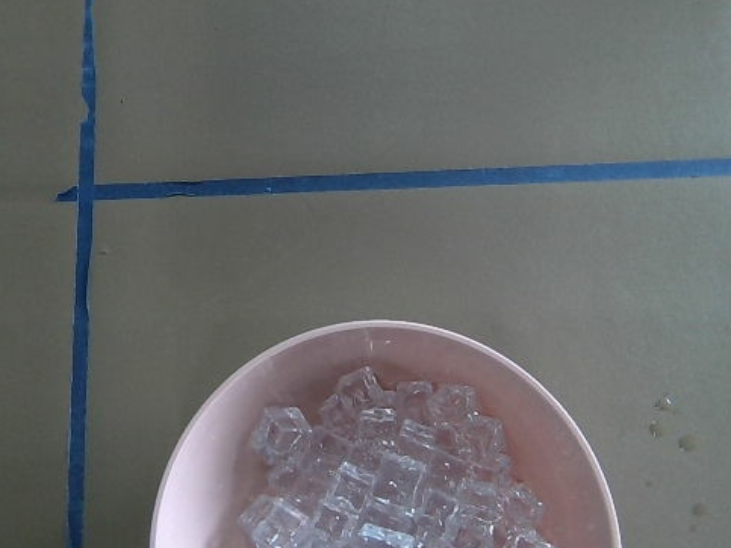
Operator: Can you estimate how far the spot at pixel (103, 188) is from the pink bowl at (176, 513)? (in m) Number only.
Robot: 0.212
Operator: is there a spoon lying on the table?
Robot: no, there isn't
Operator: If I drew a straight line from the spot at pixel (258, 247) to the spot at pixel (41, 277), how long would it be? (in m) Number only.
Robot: 0.135
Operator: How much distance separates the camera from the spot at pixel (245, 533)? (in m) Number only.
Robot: 0.359
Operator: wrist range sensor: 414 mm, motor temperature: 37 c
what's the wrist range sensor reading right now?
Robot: the wrist range sensor reads 414 mm.
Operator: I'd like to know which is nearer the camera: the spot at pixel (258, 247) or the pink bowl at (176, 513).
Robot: pink bowl at (176, 513)
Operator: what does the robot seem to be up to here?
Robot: it looks like it's getting ready to pick up or scoop clear ice-like cubes from a container.
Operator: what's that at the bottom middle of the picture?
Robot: a pink bowl of clear cubes
